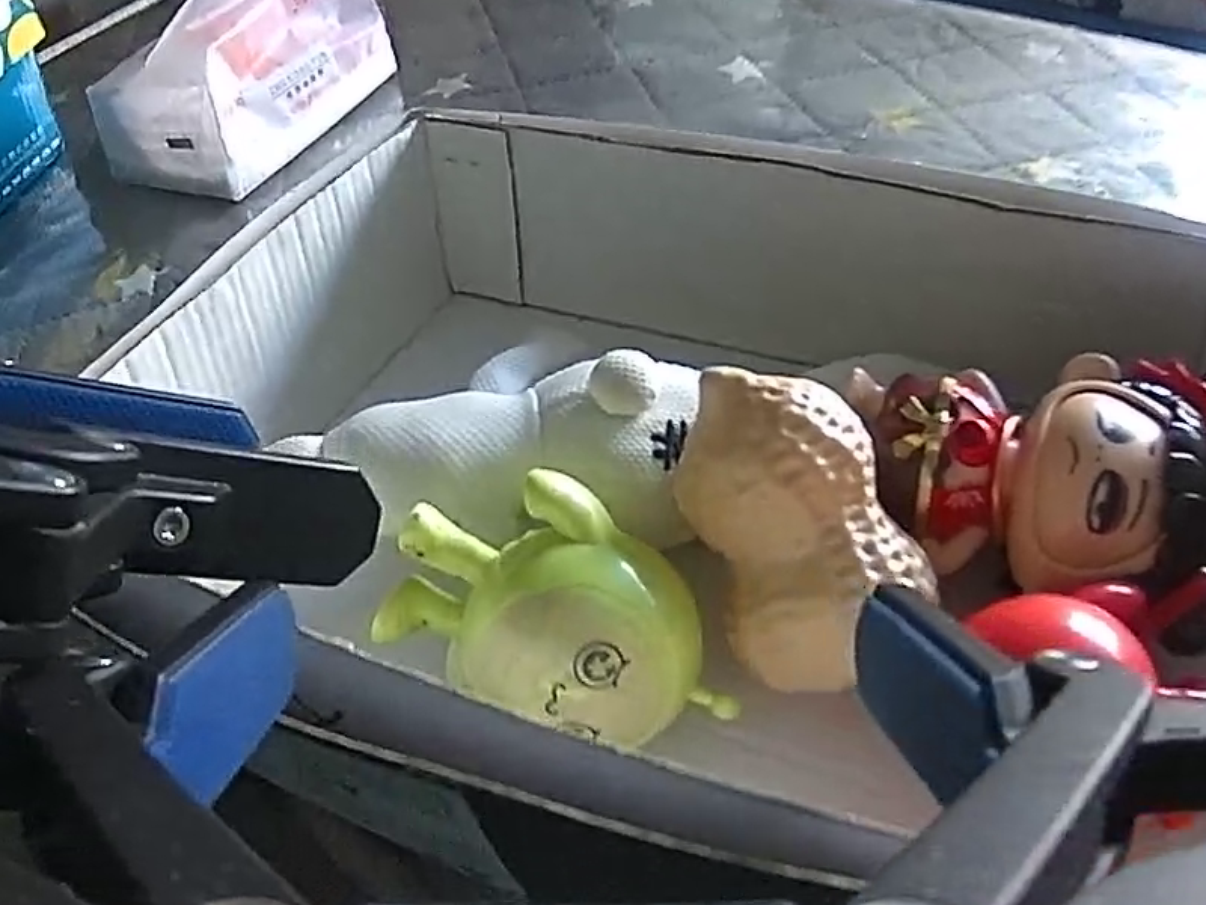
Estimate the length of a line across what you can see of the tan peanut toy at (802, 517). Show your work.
Physical size ≈ 3.6 cm
Edges: (717, 557), (876, 484)
Size in the image = √((876 - 717)² + (557 - 484)²) = 175 px
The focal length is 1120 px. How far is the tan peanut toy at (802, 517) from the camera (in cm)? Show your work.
Depth = focal length × physical size / size in the image = 1120 × 3.6 / 175 = 23.0 cm
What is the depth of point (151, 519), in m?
0.134
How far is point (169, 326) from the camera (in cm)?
26.6
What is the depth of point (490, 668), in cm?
20.9
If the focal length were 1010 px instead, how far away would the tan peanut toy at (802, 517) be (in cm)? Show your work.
Depth = focal length × physical size / size in the image = 1010 × 3.6 / 175 = 20.8 cm
